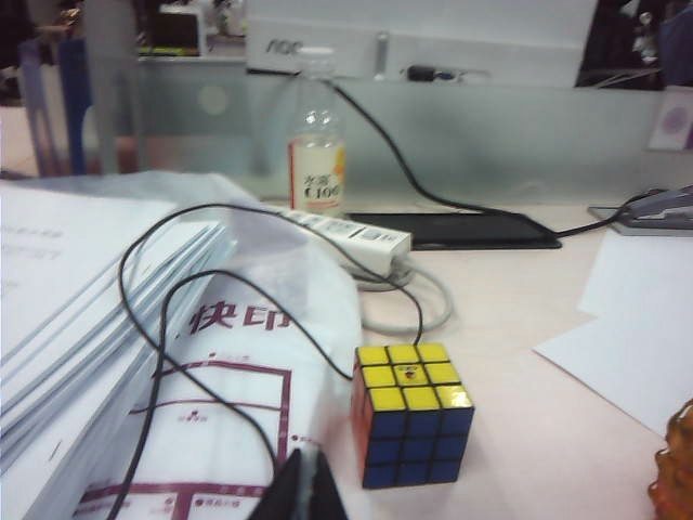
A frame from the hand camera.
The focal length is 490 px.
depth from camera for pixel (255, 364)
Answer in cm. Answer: Its depth is about 32.7 centimeters.
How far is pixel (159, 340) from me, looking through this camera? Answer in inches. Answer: I'd estimate 12.0 inches.
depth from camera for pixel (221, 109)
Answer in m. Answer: Estimated at 0.611 meters.
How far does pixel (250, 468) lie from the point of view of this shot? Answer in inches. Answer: I'd estimate 10.2 inches.
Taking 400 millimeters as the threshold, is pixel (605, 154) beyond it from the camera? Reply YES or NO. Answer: YES
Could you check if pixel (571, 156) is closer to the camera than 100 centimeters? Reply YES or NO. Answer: YES
